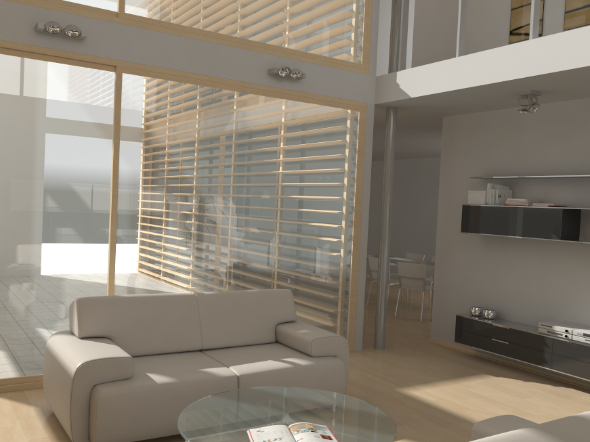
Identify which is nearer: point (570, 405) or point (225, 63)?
point (570, 405)

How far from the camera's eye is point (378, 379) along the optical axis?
5.49 meters

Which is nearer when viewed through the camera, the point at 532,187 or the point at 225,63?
the point at 225,63

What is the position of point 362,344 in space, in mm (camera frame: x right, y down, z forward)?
(779, 1424, 6870)

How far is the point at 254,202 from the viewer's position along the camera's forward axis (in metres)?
5.80

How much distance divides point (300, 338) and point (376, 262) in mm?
4874

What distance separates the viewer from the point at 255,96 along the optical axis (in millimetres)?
5745

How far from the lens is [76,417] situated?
142 inches

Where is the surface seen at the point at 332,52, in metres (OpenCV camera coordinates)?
(0.39, -1.74, 6.20)

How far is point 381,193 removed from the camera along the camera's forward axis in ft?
45.6

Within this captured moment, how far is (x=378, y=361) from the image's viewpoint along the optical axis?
6133mm

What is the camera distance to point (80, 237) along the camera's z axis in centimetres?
498

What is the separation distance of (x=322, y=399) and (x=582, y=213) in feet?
11.1

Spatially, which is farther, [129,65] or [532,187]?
[532,187]

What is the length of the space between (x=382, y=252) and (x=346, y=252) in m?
0.48

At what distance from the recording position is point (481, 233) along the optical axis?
6237 millimetres

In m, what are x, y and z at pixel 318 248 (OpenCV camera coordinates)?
(0.25, 0.28, 6.22)

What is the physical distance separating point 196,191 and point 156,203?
0.40m

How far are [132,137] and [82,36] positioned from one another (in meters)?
0.87

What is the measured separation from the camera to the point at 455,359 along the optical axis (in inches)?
250

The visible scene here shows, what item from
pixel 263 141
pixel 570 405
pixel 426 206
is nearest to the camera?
pixel 570 405

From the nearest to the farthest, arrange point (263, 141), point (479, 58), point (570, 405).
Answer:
1. point (570, 405)
2. point (479, 58)
3. point (263, 141)

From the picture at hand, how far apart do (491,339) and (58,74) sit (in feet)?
15.5
